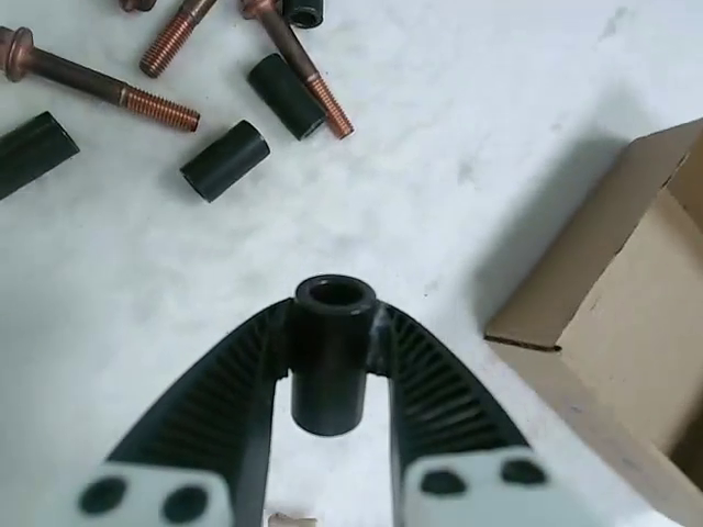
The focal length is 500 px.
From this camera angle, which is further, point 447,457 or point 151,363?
point 151,363

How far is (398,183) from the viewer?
0.765 ft

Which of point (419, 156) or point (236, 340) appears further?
point (419, 156)

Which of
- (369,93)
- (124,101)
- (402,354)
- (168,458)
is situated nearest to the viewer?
(168,458)

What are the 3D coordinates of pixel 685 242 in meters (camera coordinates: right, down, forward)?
(0.183, -0.007, 0.271)

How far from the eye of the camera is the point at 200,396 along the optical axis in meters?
0.094

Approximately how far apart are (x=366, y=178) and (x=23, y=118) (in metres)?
0.141

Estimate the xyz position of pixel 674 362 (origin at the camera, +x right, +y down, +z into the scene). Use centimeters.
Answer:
(17.1, 5.6, 26.1)

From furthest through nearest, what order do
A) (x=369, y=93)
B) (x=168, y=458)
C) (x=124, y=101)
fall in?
(x=369, y=93)
(x=124, y=101)
(x=168, y=458)

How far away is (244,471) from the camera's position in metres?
0.081

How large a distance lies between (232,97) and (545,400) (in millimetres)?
199

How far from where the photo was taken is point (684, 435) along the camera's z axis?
0.256 m

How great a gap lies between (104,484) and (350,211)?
0.165 meters

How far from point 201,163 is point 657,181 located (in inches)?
7.55

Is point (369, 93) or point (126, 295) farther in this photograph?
point (369, 93)

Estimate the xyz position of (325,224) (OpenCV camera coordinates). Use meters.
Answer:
(-0.009, -0.014, 0.222)

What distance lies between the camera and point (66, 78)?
189 millimetres

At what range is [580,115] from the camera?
265 millimetres

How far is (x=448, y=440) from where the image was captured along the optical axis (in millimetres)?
85

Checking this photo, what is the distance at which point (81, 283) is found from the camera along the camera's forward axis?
194mm

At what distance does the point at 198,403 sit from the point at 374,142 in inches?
6.56

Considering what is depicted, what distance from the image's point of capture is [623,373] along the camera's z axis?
25.1cm

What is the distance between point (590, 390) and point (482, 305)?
6.0 cm
